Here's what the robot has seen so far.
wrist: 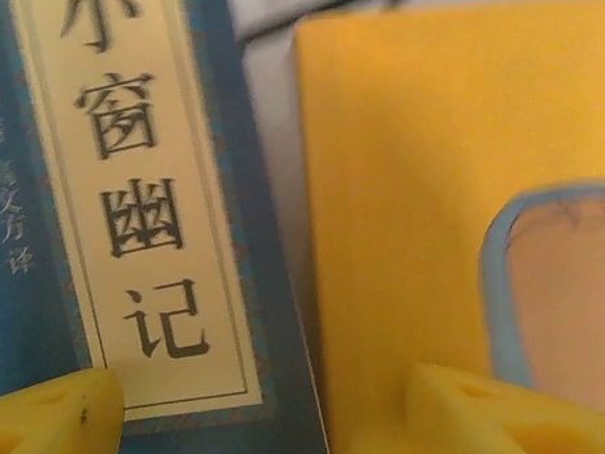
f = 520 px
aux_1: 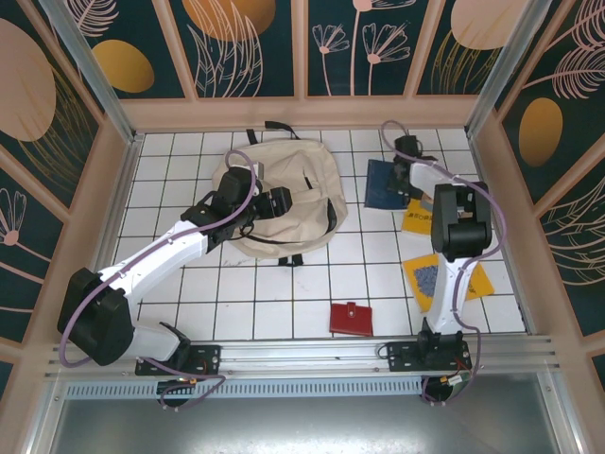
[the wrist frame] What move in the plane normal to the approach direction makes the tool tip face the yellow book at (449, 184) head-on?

Needs 3.6 cm to the right and 3.1 cm up to point at the yellow book at (449, 184).

